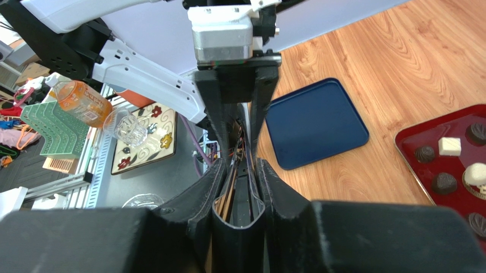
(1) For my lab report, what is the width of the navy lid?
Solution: 19 centimeters
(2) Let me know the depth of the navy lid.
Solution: 53 centimeters
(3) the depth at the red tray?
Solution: 43 centimeters
